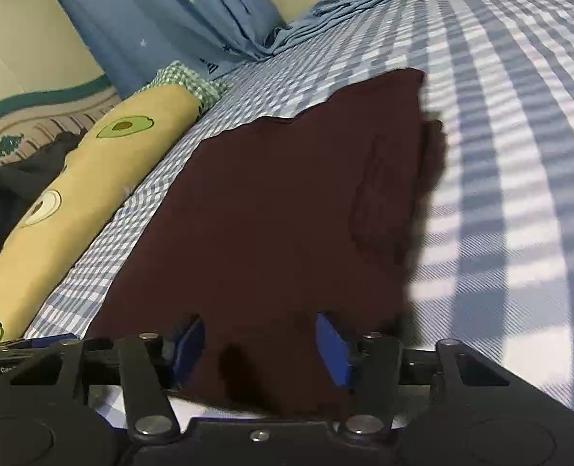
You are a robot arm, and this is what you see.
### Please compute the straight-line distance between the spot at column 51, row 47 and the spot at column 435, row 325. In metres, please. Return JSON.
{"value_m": 1.905}

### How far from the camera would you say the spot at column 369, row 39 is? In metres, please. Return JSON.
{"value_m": 0.656}

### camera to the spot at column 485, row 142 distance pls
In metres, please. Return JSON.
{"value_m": 0.240}

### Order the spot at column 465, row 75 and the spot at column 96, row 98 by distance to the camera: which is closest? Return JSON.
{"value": "spot at column 465, row 75"}

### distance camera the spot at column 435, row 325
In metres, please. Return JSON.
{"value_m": 0.163}

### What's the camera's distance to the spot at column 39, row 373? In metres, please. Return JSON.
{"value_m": 0.065}

